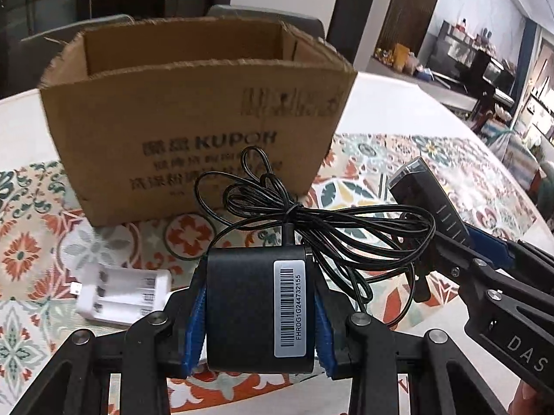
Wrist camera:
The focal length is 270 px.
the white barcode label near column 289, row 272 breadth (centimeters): 1.2
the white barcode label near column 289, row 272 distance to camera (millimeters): 97
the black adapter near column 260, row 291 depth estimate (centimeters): 9.5
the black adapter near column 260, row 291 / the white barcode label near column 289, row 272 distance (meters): 0.013
